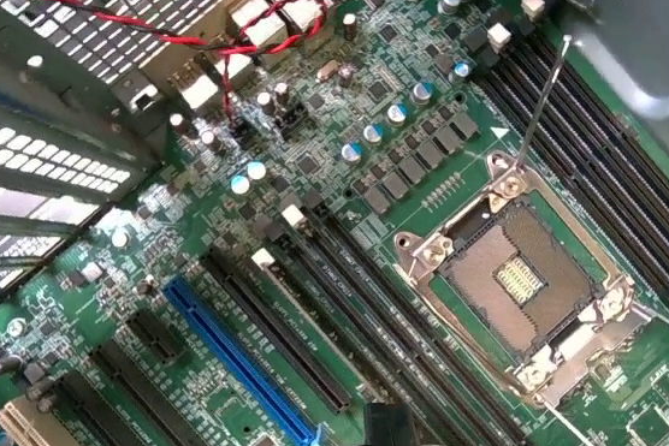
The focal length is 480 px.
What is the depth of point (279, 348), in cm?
20.0
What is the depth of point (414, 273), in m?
0.211
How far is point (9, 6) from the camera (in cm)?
11.7
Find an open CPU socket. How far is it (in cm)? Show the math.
Pixel: (515, 277)
Edges: (456, 337), (582, 227)
Size in pixels = √((582 - 456)² + (337 - 227)²) = 167 px
Physical size ≈ 7.7 cm
Distance from the camera = focal length × physical size / size in pixels = 480 × 7.7 / 167 = 22.1 cm
